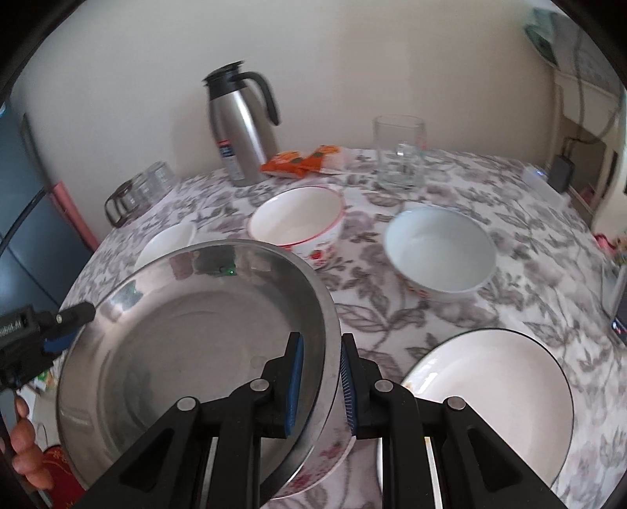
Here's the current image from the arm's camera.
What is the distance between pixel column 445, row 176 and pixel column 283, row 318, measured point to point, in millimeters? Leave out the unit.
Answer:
382
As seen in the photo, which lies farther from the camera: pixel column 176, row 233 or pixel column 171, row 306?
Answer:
pixel column 176, row 233
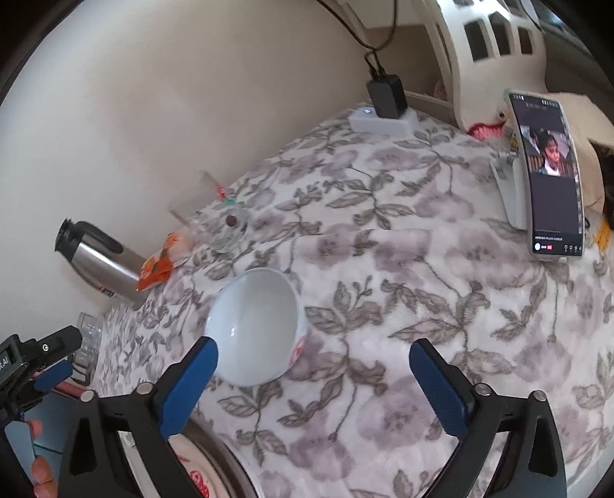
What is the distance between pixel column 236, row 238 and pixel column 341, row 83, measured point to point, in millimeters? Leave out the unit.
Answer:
411
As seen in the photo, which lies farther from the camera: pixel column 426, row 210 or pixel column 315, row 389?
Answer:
pixel column 426, row 210
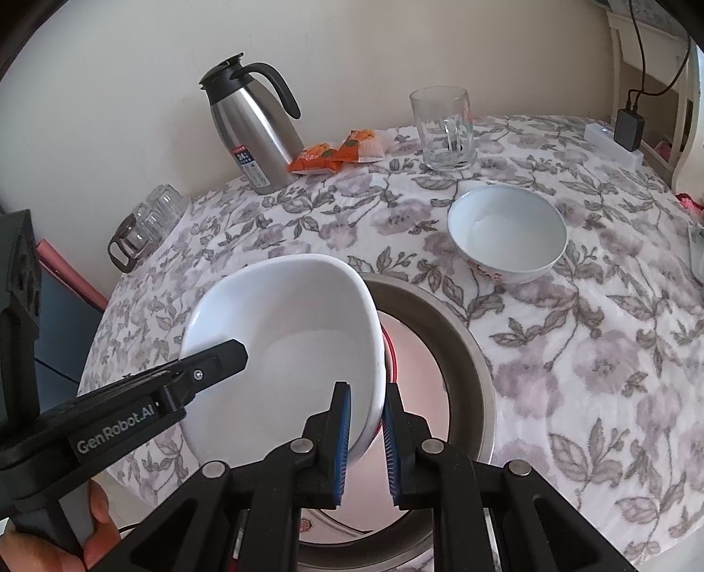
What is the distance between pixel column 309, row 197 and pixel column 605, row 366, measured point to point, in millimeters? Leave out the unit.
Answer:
433
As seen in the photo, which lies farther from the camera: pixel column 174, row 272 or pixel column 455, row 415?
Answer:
pixel column 174, row 272
